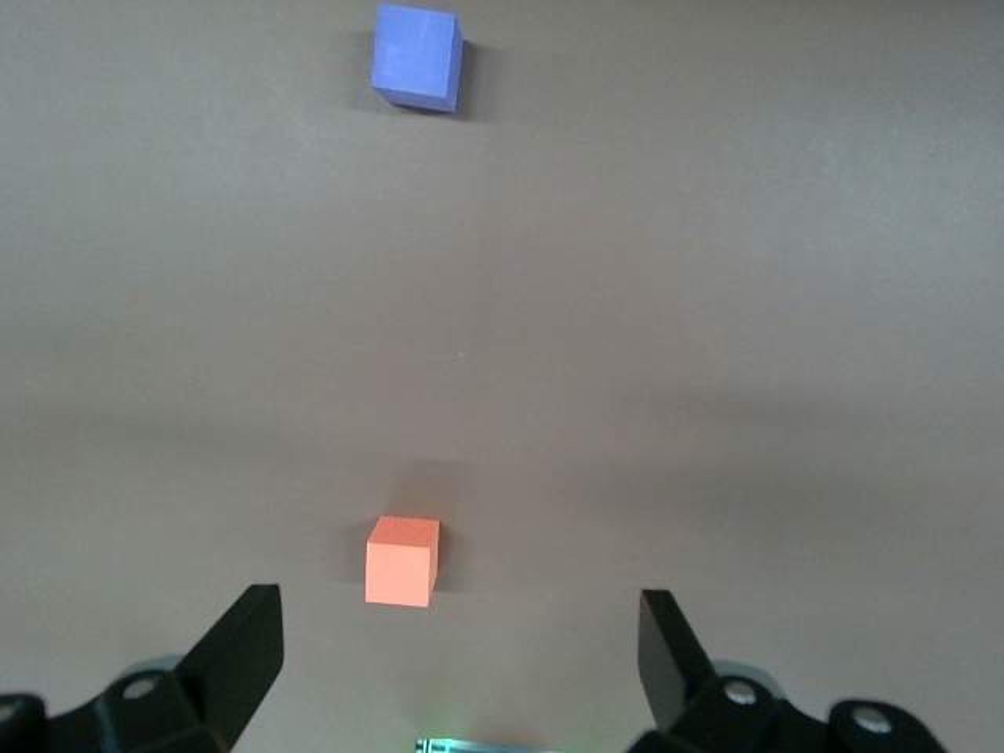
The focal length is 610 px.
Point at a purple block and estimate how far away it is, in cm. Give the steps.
Position in the image: (418, 57)
Endpoints: (373, 53), (462, 63)
Apparent span = sqrt((462 - 373)^2 + (63 - 53)^2) = 90 px
Actual span ≈ 7.2 cm
Depth = focal length * actual span / apparent span = 610 * 7.2 / 90 = 48.8 cm
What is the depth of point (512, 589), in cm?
63.8
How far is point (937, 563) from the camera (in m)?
0.619
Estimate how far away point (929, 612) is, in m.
0.633
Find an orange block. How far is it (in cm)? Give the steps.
Position in the image: (402, 560)
Endpoints: (398, 604), (405, 516)
Apparent span = sqrt((405 - 398)^2 + (604 - 516)^2) = 88 px
Actual span ≈ 8.4 cm
Depth = focal length * actual span / apparent span = 610 * 8.4 / 88 = 58.2 cm
